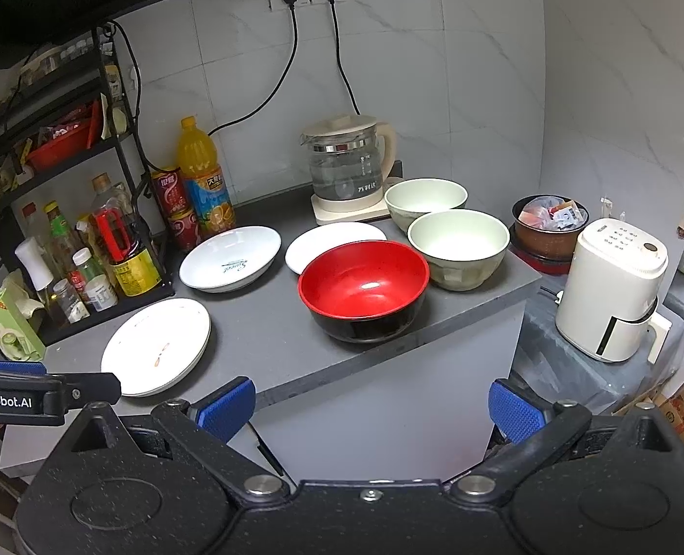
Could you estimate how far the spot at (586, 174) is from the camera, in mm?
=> Approximately 883 mm.
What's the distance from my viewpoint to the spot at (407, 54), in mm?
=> Roughly 742 mm.
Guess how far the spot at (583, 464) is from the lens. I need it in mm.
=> Approximately 50 mm.
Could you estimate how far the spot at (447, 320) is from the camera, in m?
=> Estimated at 0.481 m.
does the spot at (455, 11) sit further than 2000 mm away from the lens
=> no
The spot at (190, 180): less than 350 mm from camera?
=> no
